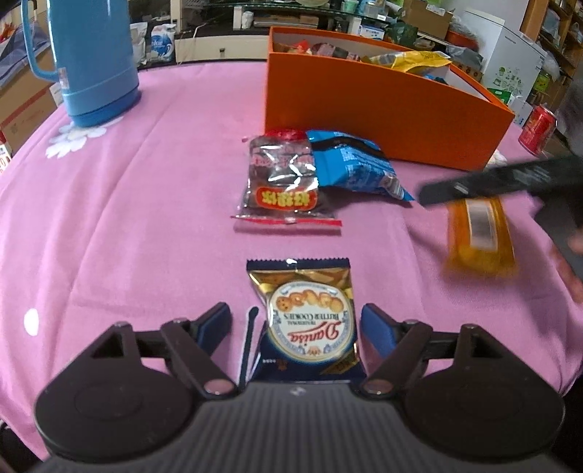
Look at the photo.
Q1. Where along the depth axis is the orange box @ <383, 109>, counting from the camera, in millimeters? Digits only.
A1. 223

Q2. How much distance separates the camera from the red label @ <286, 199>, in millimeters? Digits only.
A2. 198

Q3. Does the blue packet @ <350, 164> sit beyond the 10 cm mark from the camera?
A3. yes

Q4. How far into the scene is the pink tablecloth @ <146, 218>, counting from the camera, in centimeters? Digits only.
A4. 19.3

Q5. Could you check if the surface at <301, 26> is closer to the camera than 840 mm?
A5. no

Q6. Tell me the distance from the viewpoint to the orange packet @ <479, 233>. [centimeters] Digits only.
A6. 17.3

